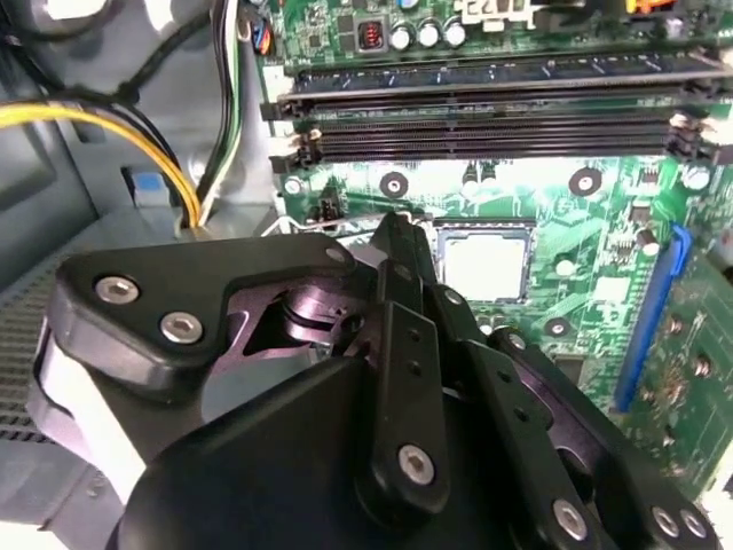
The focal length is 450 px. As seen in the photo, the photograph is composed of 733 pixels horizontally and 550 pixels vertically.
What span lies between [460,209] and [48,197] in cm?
18.8

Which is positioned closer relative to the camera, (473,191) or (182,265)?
(182,265)

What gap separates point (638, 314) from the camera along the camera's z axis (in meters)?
0.21

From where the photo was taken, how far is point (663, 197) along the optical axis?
0.572 ft

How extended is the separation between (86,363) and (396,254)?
0.09m

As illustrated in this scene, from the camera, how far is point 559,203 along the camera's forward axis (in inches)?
7.19

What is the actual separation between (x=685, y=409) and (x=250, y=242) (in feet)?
0.57

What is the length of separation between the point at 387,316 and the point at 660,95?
130 mm

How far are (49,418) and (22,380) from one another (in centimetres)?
6.8

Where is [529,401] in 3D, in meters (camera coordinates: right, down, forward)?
(0.033, 0.026, 0.091)

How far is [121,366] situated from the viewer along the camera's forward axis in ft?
0.22

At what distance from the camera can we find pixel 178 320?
0.237 feet

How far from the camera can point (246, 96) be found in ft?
0.60

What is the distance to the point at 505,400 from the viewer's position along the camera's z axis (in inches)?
3.42

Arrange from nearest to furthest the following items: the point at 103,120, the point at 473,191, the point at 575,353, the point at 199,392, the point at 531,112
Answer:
the point at 199,392 < the point at 103,120 < the point at 531,112 < the point at 473,191 < the point at 575,353

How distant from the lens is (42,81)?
19.5 centimetres

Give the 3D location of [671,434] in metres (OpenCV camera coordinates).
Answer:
(0.122, 0.065, 0.179)

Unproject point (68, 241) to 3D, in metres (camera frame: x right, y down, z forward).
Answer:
(-0.146, -0.015, 0.221)

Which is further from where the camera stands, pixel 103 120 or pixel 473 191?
pixel 473 191

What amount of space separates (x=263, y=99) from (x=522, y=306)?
147mm

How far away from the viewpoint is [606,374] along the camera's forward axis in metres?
0.23

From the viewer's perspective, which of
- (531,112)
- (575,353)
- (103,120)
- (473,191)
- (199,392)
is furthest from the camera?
(575,353)

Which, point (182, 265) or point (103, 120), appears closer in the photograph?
point (182, 265)
